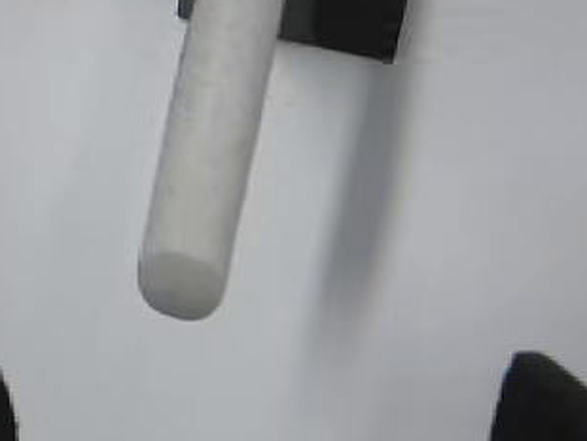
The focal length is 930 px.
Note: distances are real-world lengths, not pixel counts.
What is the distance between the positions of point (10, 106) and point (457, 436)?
199 millimetres

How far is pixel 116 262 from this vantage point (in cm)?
33.5

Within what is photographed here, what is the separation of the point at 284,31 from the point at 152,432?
0.152 m

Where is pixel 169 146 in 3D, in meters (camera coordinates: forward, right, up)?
(0.184, -0.025, 0.015)

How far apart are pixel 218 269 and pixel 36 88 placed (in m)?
0.174

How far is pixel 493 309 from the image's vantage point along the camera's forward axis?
329mm

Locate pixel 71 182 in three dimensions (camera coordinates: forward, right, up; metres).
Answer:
(0.334, -0.080, 0.014)

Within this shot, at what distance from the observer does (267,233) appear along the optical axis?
332mm

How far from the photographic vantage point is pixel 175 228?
0.182m

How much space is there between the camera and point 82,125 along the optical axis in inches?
13.10

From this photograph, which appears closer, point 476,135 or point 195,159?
point 195,159

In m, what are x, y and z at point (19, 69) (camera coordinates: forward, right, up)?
(0.333, -0.098, 0.054)

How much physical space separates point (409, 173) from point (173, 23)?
99 mm

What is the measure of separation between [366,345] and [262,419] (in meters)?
0.047

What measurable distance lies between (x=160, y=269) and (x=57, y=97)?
0.167 metres

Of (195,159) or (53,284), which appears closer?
(195,159)

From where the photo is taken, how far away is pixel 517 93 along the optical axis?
0.325 metres

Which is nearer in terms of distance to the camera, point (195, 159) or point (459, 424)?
point (195, 159)

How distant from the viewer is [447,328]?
33.1cm

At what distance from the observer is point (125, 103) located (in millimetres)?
332

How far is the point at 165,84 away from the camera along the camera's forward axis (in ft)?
1.085
